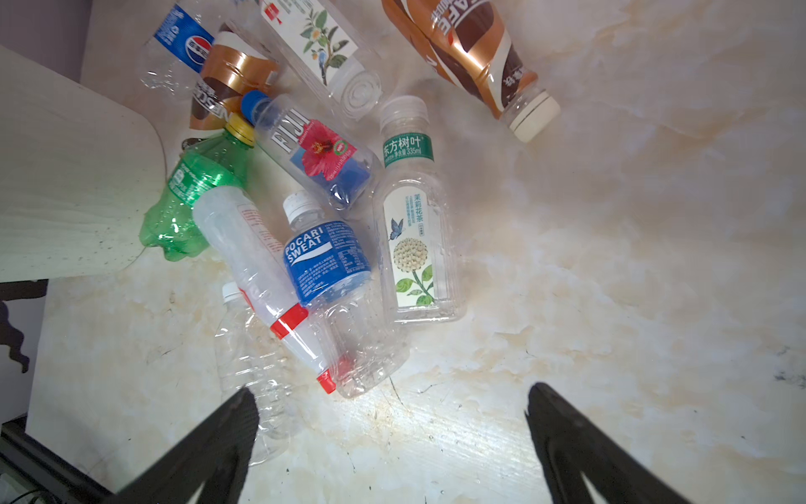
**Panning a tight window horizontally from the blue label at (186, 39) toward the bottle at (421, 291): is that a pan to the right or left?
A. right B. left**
A.

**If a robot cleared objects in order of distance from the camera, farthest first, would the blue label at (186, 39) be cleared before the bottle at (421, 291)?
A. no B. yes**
B.

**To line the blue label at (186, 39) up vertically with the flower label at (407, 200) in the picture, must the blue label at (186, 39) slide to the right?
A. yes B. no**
A.

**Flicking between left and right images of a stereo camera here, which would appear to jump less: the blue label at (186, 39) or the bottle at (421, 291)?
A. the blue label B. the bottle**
A.

